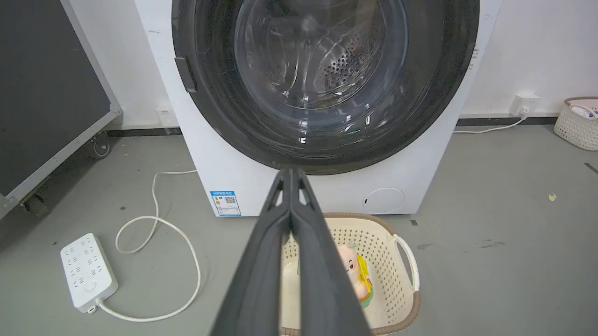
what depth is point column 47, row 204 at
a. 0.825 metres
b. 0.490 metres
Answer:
a
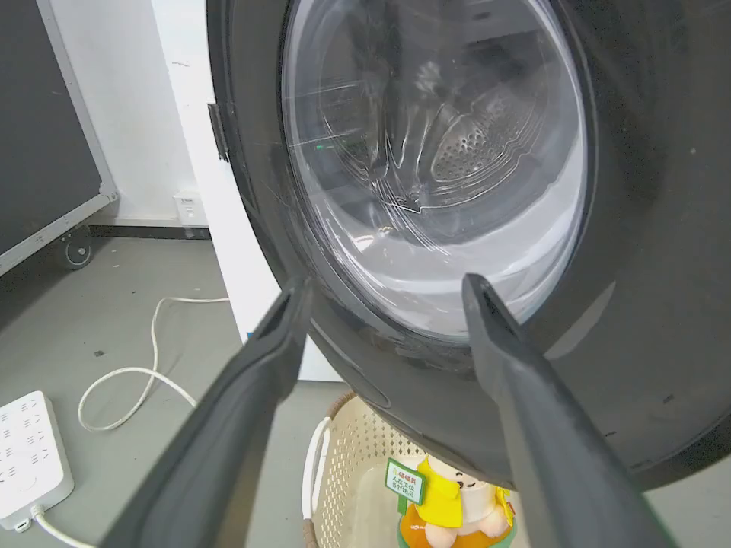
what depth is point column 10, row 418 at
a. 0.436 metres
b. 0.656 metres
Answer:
b
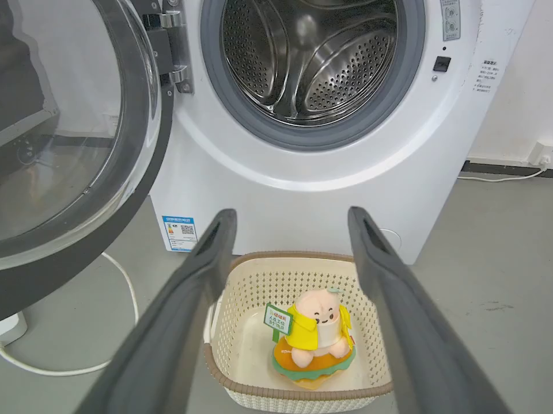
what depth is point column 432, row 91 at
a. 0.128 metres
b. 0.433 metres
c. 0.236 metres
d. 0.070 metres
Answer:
b
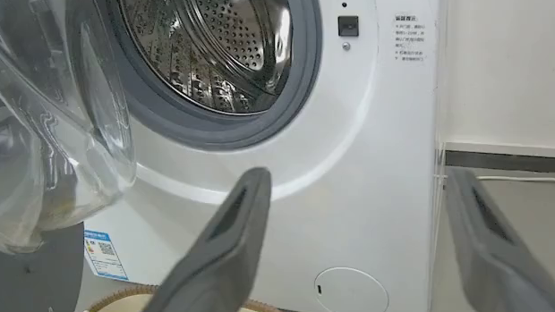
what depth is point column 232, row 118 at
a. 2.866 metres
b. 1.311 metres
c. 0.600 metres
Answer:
c
